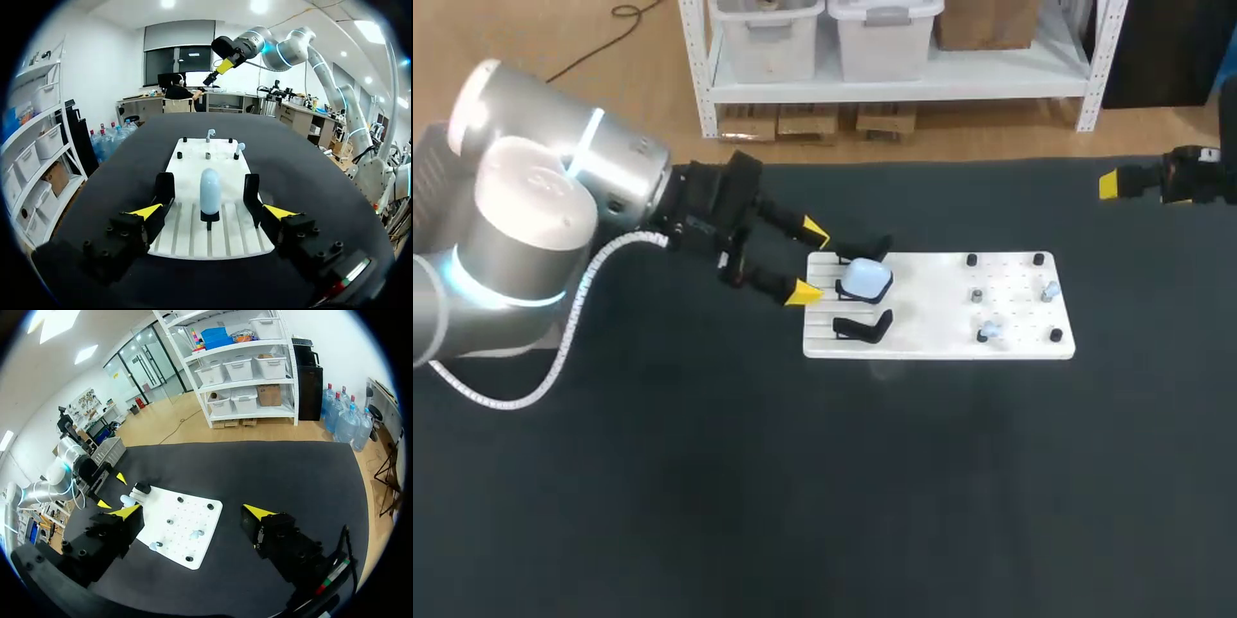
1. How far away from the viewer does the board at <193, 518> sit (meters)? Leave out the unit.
0.279
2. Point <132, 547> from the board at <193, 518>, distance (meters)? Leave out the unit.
0.192
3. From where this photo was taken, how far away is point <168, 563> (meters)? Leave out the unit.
0.223
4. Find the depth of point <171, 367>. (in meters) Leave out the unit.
2.868
